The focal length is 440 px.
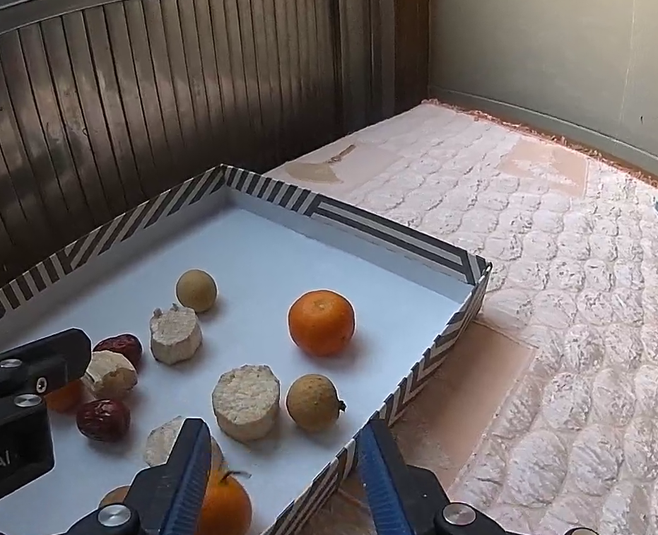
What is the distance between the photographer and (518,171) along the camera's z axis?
43.7 cm

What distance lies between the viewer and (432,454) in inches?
7.08

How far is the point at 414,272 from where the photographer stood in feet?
0.895

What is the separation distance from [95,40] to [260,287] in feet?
0.961

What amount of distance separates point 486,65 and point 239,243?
0.657m

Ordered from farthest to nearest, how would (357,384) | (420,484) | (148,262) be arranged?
(148,262) > (357,384) > (420,484)

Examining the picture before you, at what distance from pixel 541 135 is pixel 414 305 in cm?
44.6

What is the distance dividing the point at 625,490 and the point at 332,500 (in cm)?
14.7

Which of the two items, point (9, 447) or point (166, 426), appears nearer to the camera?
point (9, 447)

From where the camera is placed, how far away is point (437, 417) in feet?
0.644

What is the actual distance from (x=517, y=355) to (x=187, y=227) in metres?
0.252

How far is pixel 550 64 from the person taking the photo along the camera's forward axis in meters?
0.644

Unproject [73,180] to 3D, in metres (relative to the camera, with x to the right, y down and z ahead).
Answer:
(-0.240, -0.091, 0.362)

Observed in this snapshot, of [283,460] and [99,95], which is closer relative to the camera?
[283,460]

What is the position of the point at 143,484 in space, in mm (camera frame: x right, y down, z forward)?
(-39, 46, 79)

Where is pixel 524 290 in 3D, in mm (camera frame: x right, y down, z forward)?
(133, 13, 276)

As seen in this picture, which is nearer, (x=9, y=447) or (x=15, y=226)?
(x=9, y=447)

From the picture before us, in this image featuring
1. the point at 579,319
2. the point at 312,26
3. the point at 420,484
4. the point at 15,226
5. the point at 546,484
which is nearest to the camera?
the point at 420,484

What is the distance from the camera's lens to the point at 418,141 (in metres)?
0.494

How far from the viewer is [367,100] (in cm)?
73.0

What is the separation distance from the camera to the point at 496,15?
654 millimetres

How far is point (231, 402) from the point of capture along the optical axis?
17.9cm

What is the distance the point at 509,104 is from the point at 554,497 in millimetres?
739
